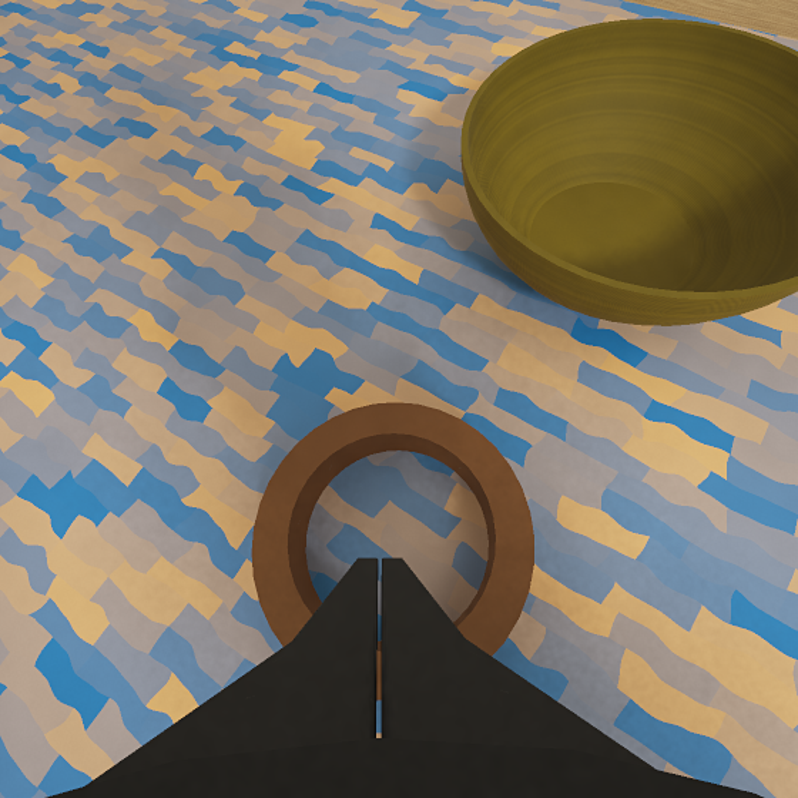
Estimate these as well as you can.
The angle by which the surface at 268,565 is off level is 0 deg.
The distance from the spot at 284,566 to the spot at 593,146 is 10.1 inches.
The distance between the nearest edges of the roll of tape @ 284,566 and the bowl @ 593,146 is 2.4 inches.
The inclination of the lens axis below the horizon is 66 deg.
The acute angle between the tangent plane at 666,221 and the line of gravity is 90 deg.
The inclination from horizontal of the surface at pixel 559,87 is 67 deg.
